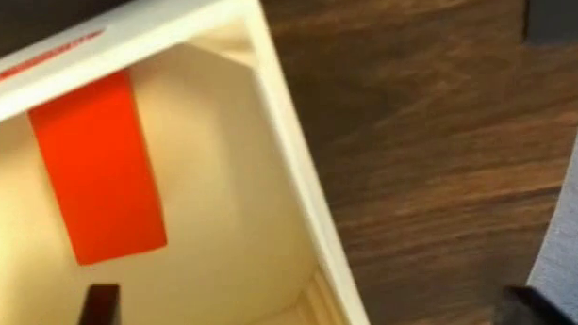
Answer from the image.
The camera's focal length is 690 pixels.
Question: How far into the scene is pixel 57,172, counting from the camera in cm?
Answer: ~20.8 centimeters

Question: From where this photo was taken, how far away is the orange block near 102,177 in cm?
Answer: ~21.2 centimeters

Question: For this image, determine the depth of pixel 70,209. Report lengths in cm.
Answer: ~21.5 centimeters

Question: For this image, is the camera closer to pixel 163,146 or not, when compared with pixel 557,237?
Answer: Yes

Question: Compute the depth of pixel 404,149 in camera coordinates. Report lengths in cm.
Answer: ~25.2 centimeters

